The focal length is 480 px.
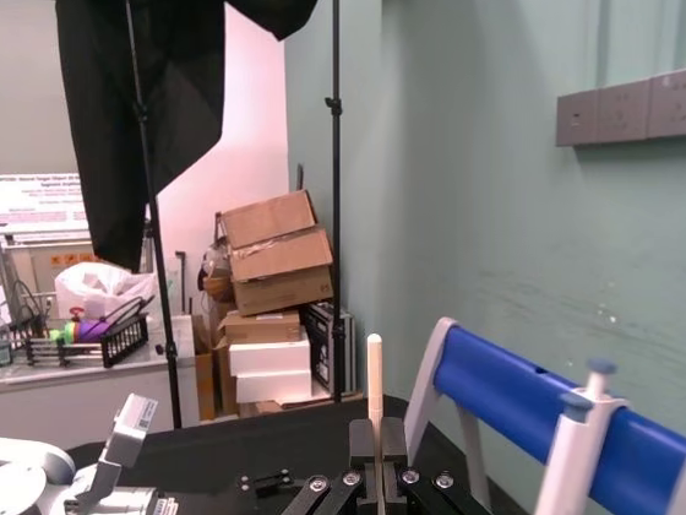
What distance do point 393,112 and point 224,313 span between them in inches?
49.96

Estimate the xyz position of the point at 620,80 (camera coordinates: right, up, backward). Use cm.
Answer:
(44.1, 28.2, -75.6)

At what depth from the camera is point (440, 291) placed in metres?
1.317

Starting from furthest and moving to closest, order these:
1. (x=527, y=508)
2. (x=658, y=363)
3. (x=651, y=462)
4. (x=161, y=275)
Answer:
(x=161, y=275) > (x=527, y=508) > (x=658, y=363) > (x=651, y=462)

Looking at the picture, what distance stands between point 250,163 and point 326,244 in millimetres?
1028

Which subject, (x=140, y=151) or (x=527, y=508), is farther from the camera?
(x=140, y=151)

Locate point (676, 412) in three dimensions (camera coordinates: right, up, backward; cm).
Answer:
(49.4, -23.0, -70.1)

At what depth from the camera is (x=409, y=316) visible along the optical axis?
1496 mm

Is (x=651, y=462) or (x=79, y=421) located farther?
(x=79, y=421)

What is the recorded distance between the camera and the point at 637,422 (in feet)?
1.065

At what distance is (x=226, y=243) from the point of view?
2053 mm

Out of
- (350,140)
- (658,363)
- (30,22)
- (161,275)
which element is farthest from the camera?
(30,22)

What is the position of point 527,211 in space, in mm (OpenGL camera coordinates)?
(375, 93, -976)

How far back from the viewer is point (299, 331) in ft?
6.554

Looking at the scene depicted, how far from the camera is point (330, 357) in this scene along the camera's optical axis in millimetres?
1822

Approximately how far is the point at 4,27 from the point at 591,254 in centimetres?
284.8

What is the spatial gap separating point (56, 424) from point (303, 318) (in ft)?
3.353

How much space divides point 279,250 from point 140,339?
0.662 metres

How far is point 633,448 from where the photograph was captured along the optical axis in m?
0.321

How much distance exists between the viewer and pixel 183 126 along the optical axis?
4.094ft

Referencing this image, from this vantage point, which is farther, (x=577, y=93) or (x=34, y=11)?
(x=34, y=11)

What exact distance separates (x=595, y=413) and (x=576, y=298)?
1.955 ft

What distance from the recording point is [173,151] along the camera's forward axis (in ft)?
4.071
